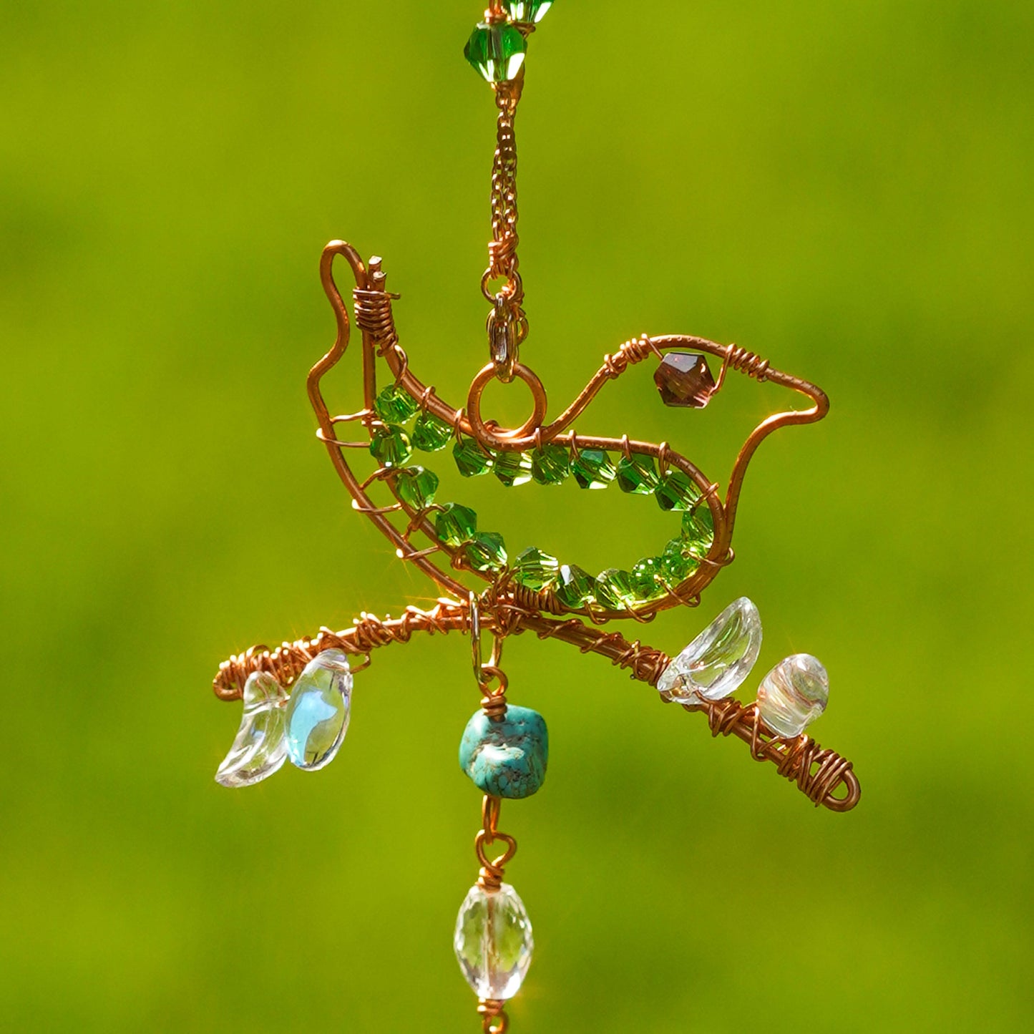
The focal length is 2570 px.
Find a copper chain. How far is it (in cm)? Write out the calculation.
Pixel: (506, 240)
Endpoints: (504, 383), (506, 83)
Size in pixels = √((506 − 504)² + (383 − 83)²) = 300 px
True size ≈ 2.9 cm
Distance = focal length × true size / size in pixels = 2570 × 2.9 / 300 = 24.8 cm
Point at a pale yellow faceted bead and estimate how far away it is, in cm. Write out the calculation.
Pixel: (493, 941)
Endpoints: (490, 890), (497, 1000)
Size in pixels = √((497 − 490)² + (1000 − 890)²) = 110 px
True size ≈ 1.1 cm
Distance = focal length × true size / size in pixels = 2570 × 1.1 / 110 = 25.7 cm
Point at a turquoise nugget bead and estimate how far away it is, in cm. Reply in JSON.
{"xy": [506, 753], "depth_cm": 25.3}
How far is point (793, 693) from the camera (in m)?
0.247
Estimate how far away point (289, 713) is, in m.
0.251
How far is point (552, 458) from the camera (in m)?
0.248
